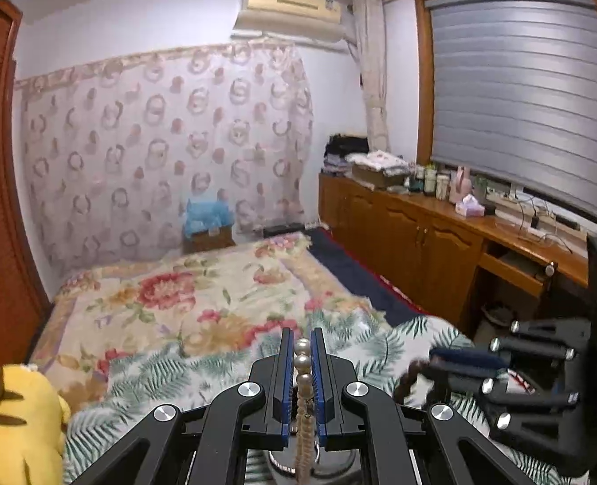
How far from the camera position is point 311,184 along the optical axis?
233.9 centimetres

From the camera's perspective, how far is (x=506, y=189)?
1.33m

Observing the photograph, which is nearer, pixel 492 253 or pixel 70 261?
pixel 492 253

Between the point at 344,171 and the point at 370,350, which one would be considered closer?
the point at 370,350

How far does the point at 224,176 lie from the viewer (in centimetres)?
199.8

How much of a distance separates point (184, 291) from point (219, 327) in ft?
1.01

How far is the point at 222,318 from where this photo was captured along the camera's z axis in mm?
897

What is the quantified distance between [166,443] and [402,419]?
0.07 metres

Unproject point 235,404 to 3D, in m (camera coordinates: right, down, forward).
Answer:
(-0.019, 0.047, 0.069)

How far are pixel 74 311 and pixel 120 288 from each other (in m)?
0.26

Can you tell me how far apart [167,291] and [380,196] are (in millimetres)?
1375

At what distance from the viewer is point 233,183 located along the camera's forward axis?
6.685 ft

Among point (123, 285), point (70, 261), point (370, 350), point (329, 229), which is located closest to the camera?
point (370, 350)

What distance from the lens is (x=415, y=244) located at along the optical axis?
1.51m

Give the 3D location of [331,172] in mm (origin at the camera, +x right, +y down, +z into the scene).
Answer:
(274, -599, 2266)

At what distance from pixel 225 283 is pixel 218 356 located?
448 mm

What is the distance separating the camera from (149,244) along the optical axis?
1868 mm

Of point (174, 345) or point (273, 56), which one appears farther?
point (273, 56)

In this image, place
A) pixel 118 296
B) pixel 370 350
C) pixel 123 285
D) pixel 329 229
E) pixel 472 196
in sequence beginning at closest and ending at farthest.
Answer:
pixel 370 350, pixel 118 296, pixel 123 285, pixel 472 196, pixel 329 229

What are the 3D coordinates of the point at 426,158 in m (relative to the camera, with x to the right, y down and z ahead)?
(0.946, -0.643, 1.810)

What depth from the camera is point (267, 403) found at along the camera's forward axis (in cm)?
7.3

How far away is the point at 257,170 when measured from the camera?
207.2 centimetres

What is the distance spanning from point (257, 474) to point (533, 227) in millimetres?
1646
